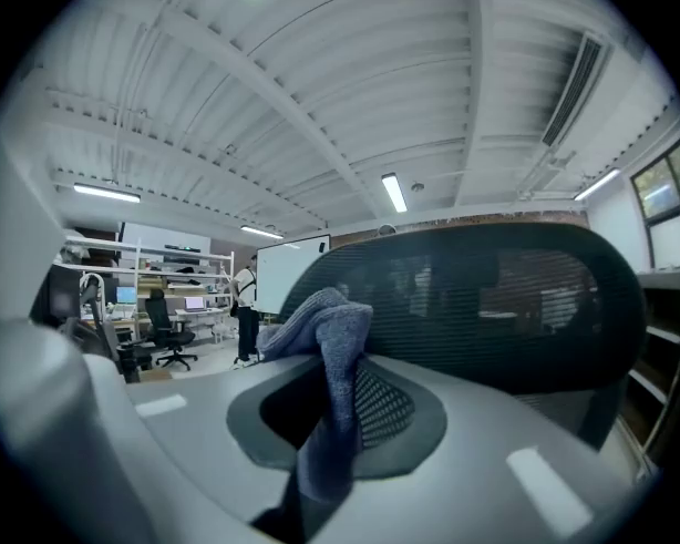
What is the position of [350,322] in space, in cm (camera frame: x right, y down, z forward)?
(0.6, 2.9, 9.3)

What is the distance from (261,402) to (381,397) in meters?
0.054

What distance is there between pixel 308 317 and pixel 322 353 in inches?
0.92

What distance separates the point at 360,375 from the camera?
3.45 inches

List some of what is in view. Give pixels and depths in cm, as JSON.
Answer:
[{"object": "cloth", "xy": [328, 345], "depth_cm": 9.1}]

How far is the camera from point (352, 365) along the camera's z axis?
0.092m

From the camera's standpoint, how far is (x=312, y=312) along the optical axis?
96mm

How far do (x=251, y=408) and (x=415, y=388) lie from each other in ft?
0.207

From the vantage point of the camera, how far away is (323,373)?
92 mm

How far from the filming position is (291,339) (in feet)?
0.319

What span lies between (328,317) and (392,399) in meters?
0.053

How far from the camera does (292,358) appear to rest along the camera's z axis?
0.089 meters

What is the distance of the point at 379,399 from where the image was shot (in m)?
0.072

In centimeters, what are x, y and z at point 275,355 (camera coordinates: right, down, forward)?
(-4.1, 5.3, 9.7)

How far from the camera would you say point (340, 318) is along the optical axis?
3.65 inches
